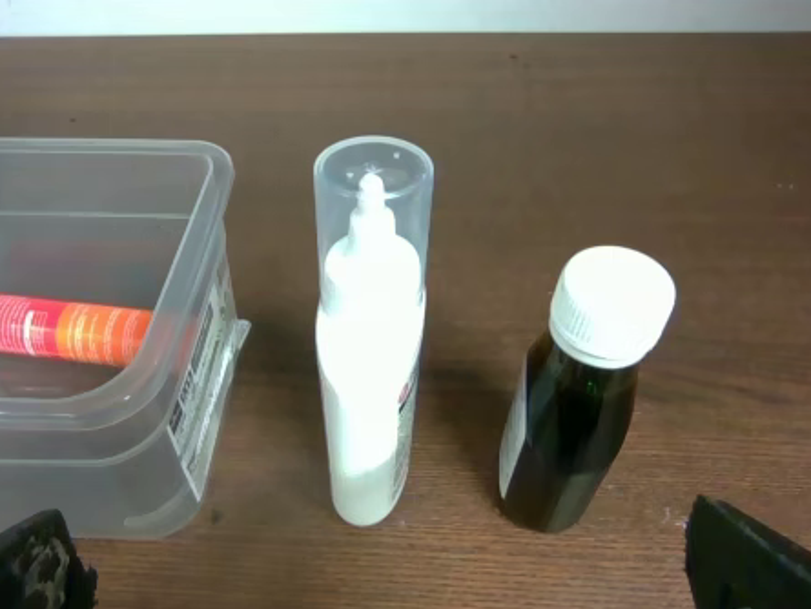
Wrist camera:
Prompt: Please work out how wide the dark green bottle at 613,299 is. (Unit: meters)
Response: 0.034 m.

